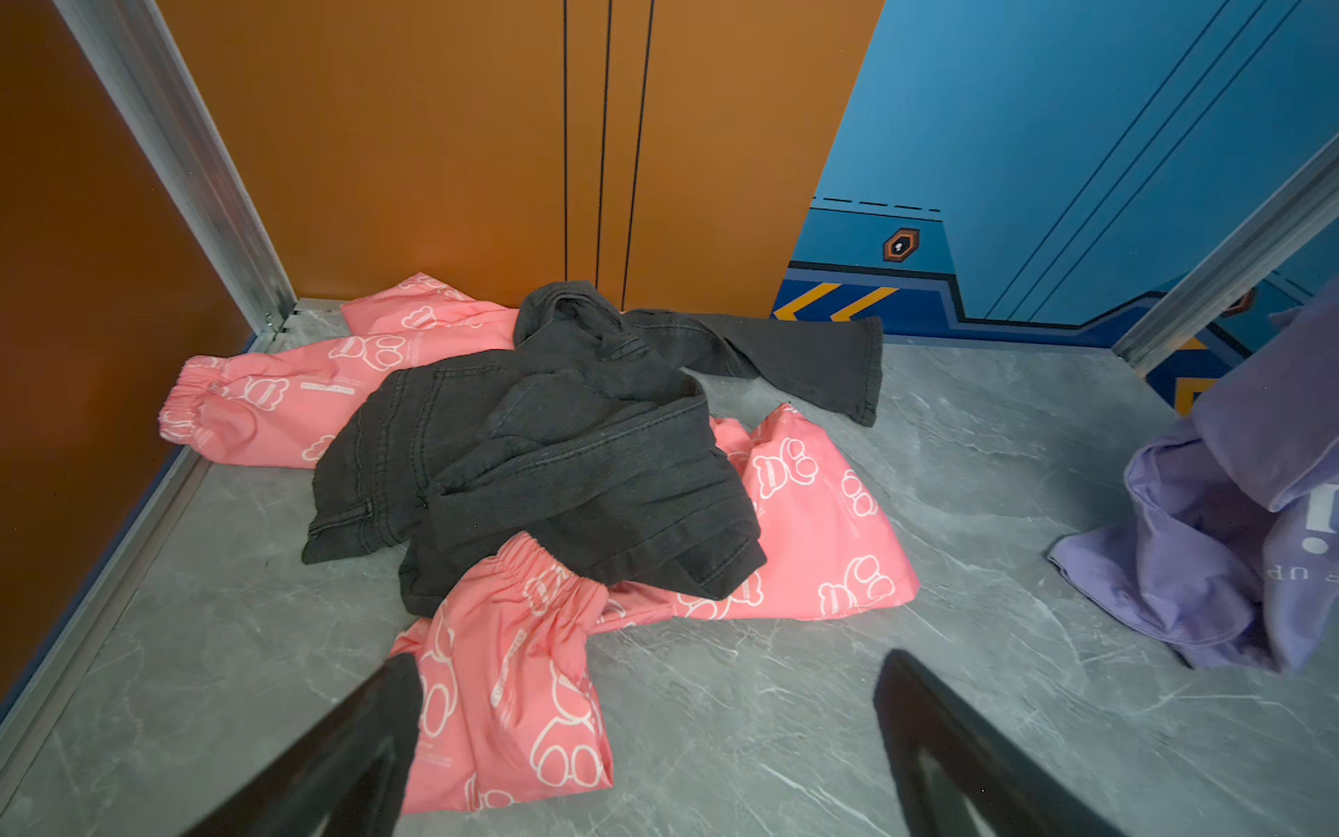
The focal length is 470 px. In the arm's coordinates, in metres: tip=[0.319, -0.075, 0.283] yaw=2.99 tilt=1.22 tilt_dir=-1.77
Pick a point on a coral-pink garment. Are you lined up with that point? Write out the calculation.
Coral-pink garment: pixel (513, 742)
Where the gripper would land if lowered vertically: (589, 818)
Offset right in the image ≈ -0.046 m
Offset up in the image ≈ 0.022 m
Image right, in the arm's axes = (cos(yaw), sin(yaw)) = (cos(2.99), sin(2.99)) = (-0.989, 0.151)
Image up, in the arm's axes = (-sin(yaw), cos(yaw)) = (-0.151, -0.989)
Move = offset right × image right + offset up × image up = -0.046 × (-0.989, 0.151) + 0.022 × (-0.151, -0.989) = (0.042, -0.029) m
New position = tip + move = (0.319, -0.075) + (0.042, -0.029) = (0.361, -0.104) m
Length of the move = √(0.042² + (-0.029)²) = 0.051 m
Lined up (within 0.02 m)? 0.051 ≥ 0.02, so no
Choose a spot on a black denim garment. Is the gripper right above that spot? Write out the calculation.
Black denim garment: pixel (555, 440)
Where the gripper would land if lowered vertically: (589, 818)
Offset right in the image ≈ -0.047 m
Offset up in the image ≈ 0.191 m
Image right, in the arm's axes = (cos(yaw), sin(yaw)) = (cos(2.99), sin(2.99)) = (-0.989, 0.151)
Image up, in the arm's axes = (-sin(yaw), cos(yaw)) = (-0.151, -0.989)
Move = offset right × image right + offset up × image up = -0.047 × (-0.989, 0.151) + 0.191 × (-0.151, -0.989) = (0.018, -0.196) m
New position = tip + move = (0.319, -0.075) + (0.018, -0.196) = (0.337, -0.271) m
Length of the move = √(0.018² + (-0.196)²) = 0.197 m
Lined up (within 0.02 m)? 0.197 ≥ 0.02, so no
